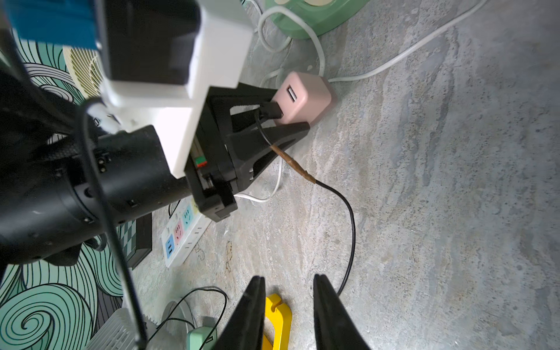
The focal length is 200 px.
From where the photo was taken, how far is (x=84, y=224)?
125 mm

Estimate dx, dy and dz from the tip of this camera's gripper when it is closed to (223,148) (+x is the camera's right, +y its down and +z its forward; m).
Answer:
(-0.046, -0.068, 0.050)

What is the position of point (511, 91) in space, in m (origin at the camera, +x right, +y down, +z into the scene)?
(0.175, -0.058, 0.151)

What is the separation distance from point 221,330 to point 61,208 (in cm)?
28.8

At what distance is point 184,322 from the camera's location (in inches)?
14.44

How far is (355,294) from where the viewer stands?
0.196 m

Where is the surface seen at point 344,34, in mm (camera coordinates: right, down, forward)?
(78, -169, 258)

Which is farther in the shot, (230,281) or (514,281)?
(230,281)

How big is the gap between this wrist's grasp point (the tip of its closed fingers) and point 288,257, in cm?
16.8

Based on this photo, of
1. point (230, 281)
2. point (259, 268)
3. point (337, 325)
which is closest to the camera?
point (337, 325)

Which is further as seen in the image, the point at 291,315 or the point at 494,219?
the point at 291,315

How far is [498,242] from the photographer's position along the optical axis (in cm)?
14.2

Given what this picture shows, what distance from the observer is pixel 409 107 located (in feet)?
0.639

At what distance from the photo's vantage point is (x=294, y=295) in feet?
0.789

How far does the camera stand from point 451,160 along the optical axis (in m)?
0.167

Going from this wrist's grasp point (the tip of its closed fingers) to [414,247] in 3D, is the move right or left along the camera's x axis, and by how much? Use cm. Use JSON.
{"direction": "right", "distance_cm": 11.3}

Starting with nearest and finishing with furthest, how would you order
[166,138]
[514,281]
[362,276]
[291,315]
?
[166,138]
[514,281]
[362,276]
[291,315]

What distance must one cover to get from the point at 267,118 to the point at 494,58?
19.3 cm

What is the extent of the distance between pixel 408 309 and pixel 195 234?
0.346m

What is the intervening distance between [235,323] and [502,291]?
18.6 cm

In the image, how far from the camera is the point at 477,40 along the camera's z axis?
170 mm

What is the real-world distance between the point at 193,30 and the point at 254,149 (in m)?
0.090

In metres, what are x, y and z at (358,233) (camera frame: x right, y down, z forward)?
(0.076, 0.059, 0.205)

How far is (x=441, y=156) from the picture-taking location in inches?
6.77

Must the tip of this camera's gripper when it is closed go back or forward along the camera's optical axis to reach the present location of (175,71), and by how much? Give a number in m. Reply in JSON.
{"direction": "back", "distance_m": 0.020}

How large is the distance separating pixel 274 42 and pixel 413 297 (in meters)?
0.378

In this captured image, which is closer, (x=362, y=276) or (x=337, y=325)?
(x=337, y=325)
